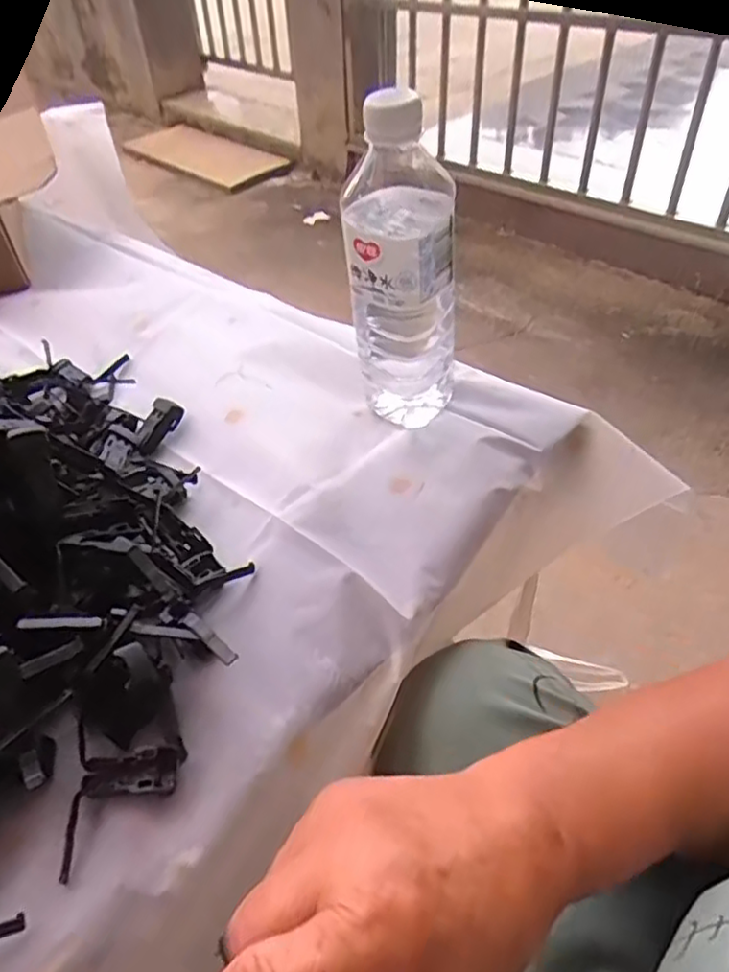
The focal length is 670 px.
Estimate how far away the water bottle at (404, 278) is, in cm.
42.6
